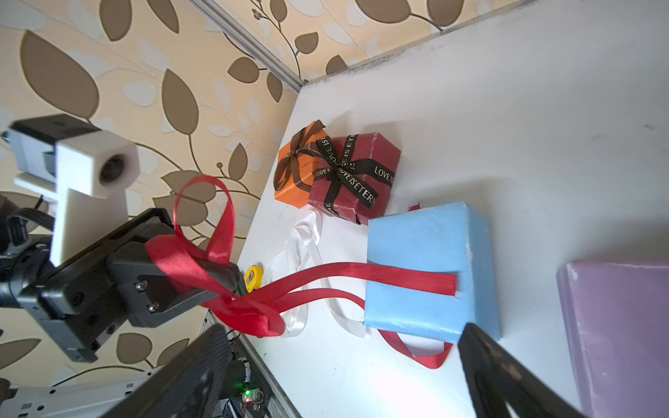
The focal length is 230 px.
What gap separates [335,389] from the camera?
1.243 ft

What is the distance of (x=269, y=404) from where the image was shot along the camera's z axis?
470 millimetres

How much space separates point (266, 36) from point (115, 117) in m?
0.434

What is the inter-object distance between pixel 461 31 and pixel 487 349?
509mm

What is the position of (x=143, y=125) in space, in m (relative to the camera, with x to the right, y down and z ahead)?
(-0.525, -0.196, 0.624)

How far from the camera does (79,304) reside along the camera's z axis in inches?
6.32

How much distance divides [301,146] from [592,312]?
0.484 m

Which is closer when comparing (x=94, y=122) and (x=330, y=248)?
(x=330, y=248)

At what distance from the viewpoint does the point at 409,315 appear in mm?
260

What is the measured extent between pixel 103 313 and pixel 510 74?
52.7cm

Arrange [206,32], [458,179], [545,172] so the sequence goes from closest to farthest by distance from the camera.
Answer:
[545,172] → [458,179] → [206,32]

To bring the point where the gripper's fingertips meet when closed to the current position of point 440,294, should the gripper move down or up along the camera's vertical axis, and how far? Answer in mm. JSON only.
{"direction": "down", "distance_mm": 37}

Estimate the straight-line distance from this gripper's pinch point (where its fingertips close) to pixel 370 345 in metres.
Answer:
0.308

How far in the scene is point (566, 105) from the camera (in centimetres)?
28.4

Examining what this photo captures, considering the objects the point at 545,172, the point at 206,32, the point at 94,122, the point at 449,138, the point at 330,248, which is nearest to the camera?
the point at 545,172

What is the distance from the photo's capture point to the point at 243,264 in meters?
0.727

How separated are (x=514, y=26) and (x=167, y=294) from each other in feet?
1.819

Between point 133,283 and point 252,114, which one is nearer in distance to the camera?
point 133,283

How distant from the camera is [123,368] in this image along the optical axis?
0.677 m

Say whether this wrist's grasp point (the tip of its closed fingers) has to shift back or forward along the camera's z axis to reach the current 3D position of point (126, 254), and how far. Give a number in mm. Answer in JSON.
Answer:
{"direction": "forward", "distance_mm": 83}

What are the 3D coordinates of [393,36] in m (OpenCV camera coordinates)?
(0.118, -0.344, 0.512)

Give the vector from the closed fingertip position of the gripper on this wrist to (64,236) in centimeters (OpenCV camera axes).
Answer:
(-18.6, -3.1, 6.2)

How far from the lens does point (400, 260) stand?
0.942ft

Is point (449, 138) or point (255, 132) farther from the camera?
point (255, 132)

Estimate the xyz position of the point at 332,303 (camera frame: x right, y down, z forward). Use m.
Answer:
(-0.014, 0.170, 0.433)

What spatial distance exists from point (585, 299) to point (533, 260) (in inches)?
3.60

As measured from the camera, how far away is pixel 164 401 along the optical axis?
0.213 ft
